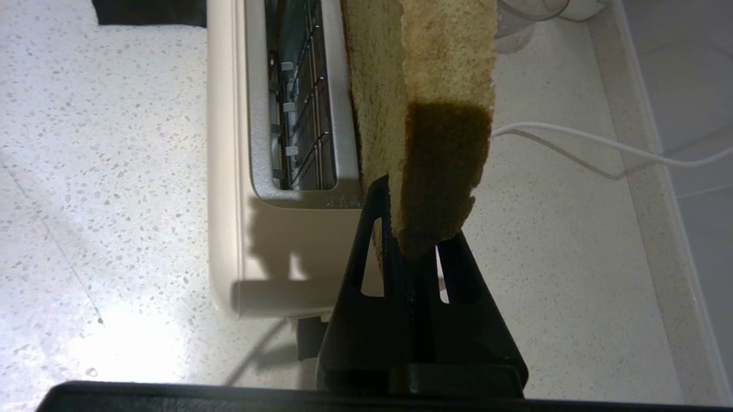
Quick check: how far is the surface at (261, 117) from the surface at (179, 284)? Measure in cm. Straight-line distance, the surface at (261, 117) to the surface at (179, 284): 17.8 centimeters.
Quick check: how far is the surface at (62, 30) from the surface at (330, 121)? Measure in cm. Straight-line distance, the surface at (62, 30) to the surface at (330, 121): 26.0 centimeters.
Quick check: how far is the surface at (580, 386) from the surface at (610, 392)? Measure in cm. Straight-line distance, the surface at (580, 386) to the surface at (610, 392): 4.6 centimeters.
